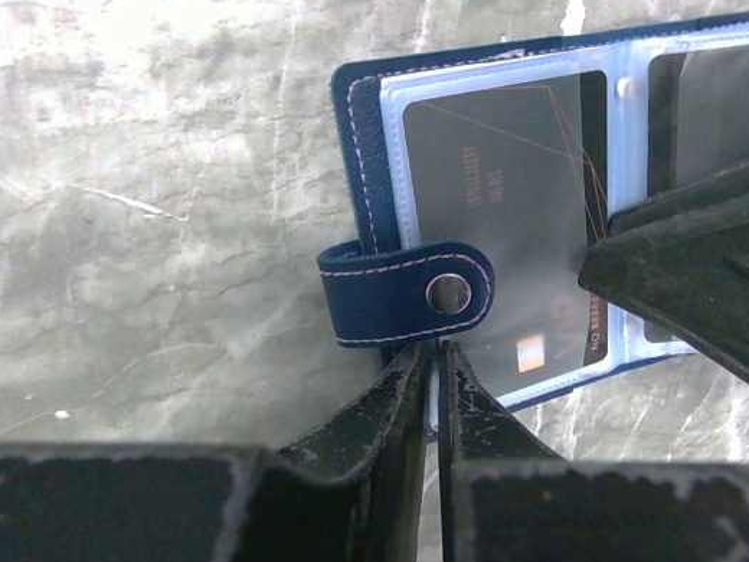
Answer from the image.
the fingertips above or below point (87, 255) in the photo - Below
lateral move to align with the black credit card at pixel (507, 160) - Right: 0.01 m
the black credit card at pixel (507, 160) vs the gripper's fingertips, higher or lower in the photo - Higher
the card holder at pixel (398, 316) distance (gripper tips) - 0.03 m
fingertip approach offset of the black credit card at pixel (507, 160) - 0.03 m
